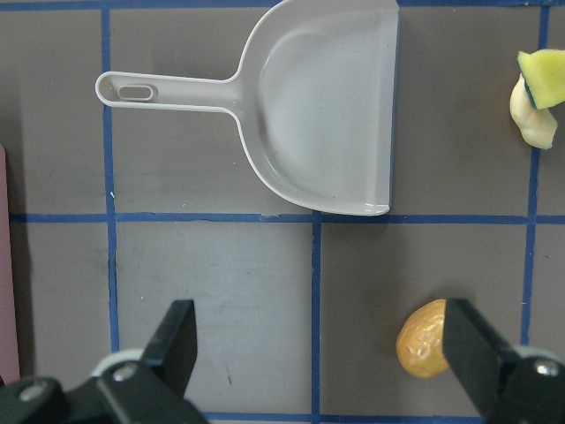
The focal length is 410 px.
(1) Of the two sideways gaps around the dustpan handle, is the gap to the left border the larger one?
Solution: no
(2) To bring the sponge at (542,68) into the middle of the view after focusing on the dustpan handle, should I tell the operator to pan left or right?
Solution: right
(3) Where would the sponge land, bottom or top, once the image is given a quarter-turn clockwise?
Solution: bottom
